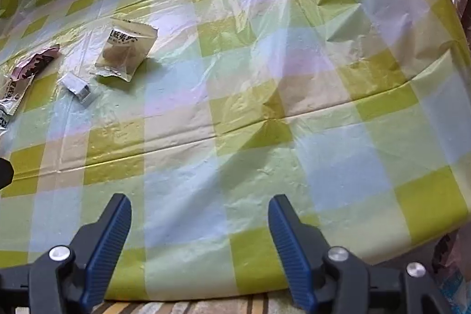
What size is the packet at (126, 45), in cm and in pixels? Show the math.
Real size ≈ 5.8 cm
Edges: (113, 75), (137, 22)
Size in the image = sqrt((137 - 113)^2 + (75 - 22)^2) = 58 px
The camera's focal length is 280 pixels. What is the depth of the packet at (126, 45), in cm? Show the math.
Depth = focal length * real size / size in the image = 280 * 5.8 / 58 = 28.0 cm
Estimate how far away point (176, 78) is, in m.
0.255
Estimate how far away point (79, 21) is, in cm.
39.0
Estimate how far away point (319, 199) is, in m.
0.162
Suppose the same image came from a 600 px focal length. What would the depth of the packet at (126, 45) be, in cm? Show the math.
Depth = focal length * real size / size in the image = 600 * 5.8 / 58 = 60.0 cm
